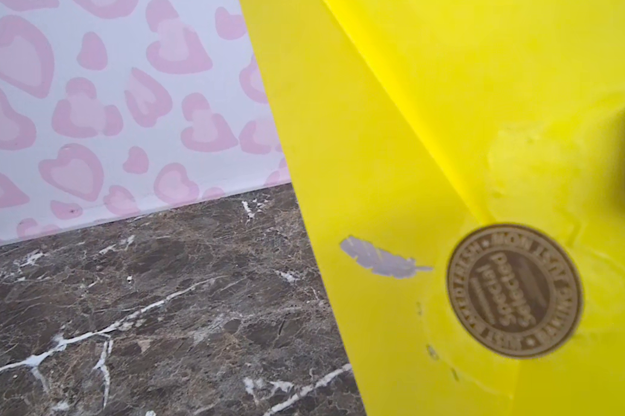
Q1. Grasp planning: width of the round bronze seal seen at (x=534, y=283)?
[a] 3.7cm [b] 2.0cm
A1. [b]

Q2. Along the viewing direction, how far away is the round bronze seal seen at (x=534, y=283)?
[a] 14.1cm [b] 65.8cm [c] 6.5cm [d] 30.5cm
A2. [c]

